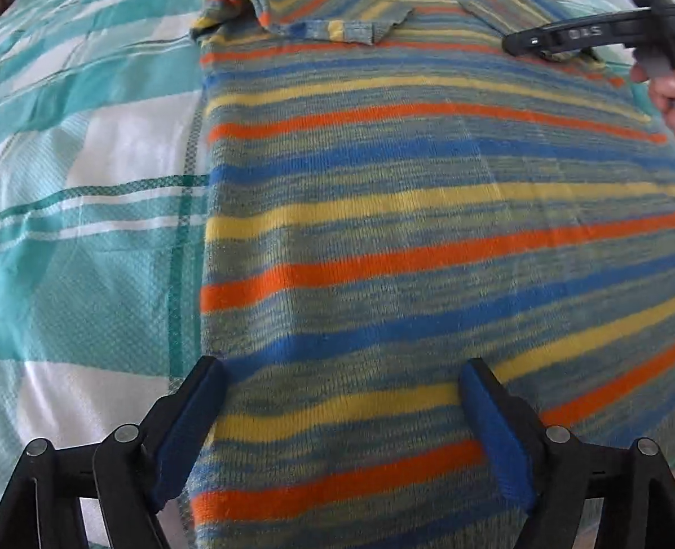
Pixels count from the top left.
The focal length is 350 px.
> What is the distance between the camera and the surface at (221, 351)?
The camera is 11.3 centimeters from the surface at (221, 351).
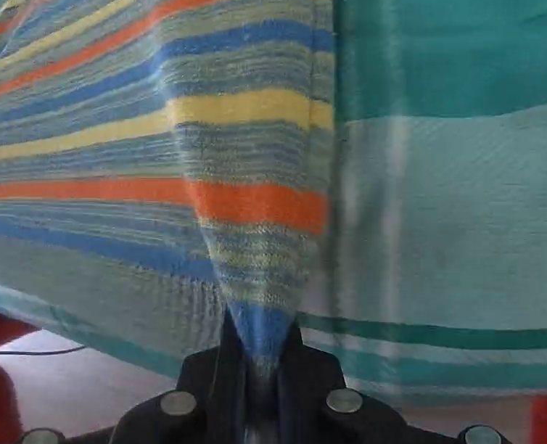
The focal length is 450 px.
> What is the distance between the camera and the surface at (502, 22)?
The camera is 13.7 centimeters from the surface at (502, 22).
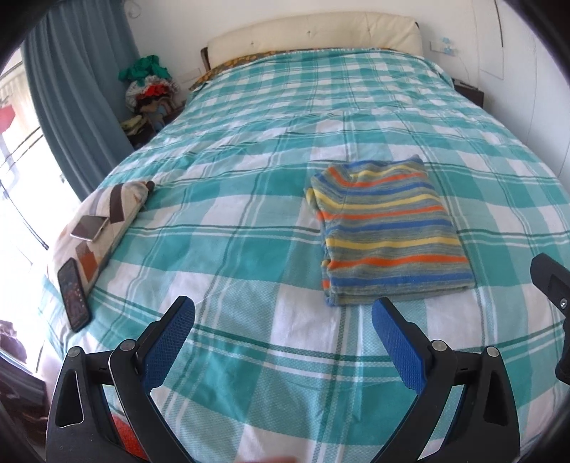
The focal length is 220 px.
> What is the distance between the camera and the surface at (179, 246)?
The camera is 35.2 centimeters from the surface at (179, 246).
